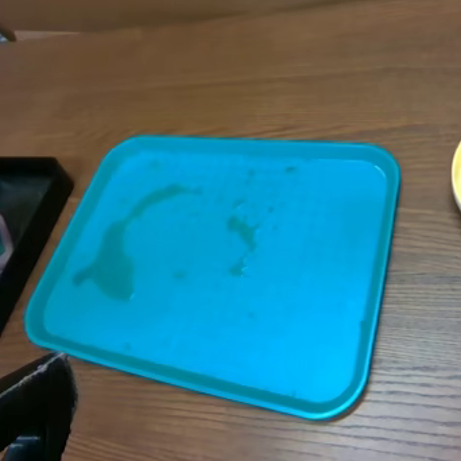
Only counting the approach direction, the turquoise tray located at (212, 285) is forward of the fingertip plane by 33.9 cm.
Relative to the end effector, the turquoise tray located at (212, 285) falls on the left.
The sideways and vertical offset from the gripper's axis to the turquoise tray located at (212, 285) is 8.0 cm left and 20.0 cm down.
